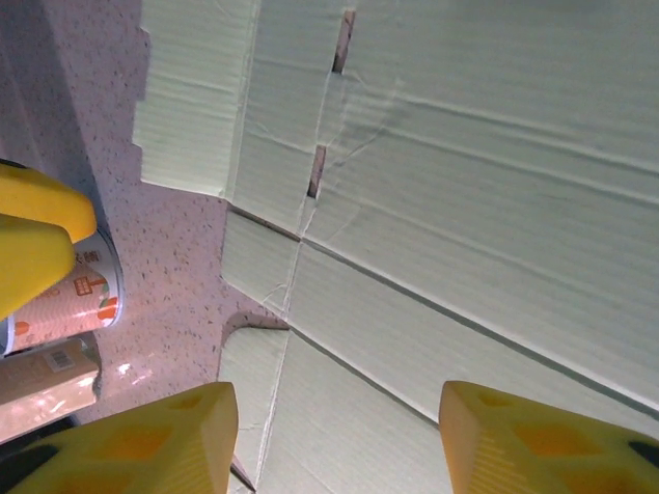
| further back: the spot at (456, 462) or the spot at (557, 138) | the spot at (557, 138) |
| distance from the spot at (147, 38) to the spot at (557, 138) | 20.3 cm |
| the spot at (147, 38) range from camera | 21.1 cm |
